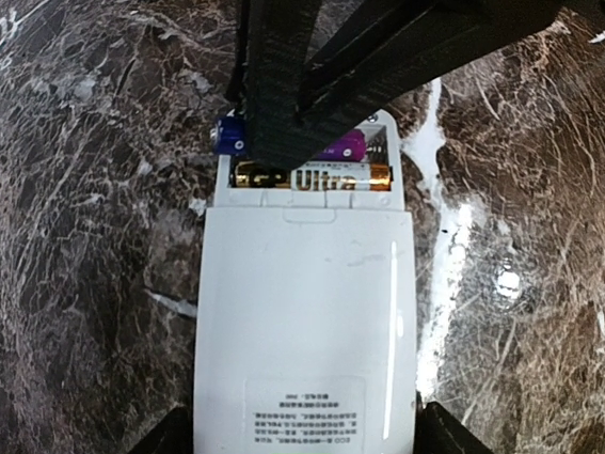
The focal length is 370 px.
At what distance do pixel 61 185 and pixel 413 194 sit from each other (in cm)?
12.3

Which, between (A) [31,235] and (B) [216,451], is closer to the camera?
(B) [216,451]

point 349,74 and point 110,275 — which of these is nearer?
point 349,74

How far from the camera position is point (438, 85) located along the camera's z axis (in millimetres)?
122

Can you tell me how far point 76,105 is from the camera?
122 millimetres

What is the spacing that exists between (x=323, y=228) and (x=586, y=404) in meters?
0.12

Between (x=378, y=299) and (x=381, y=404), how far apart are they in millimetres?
26

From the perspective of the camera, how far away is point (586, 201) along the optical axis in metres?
0.11

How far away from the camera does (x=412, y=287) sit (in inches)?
3.42

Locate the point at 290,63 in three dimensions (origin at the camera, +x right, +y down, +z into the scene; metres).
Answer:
(-0.002, -0.031, 0.065)

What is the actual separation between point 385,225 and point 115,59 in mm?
125

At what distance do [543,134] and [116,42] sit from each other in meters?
0.18

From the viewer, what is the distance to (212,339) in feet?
0.27

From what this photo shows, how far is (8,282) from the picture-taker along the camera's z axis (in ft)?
0.34

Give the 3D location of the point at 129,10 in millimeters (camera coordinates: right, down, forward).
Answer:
(-79, -99, 134)

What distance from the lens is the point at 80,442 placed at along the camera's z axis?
92 millimetres

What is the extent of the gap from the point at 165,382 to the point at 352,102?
93mm

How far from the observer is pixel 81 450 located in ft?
0.30

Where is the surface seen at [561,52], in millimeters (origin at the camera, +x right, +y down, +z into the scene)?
(122, -82, 129)

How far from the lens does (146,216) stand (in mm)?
110
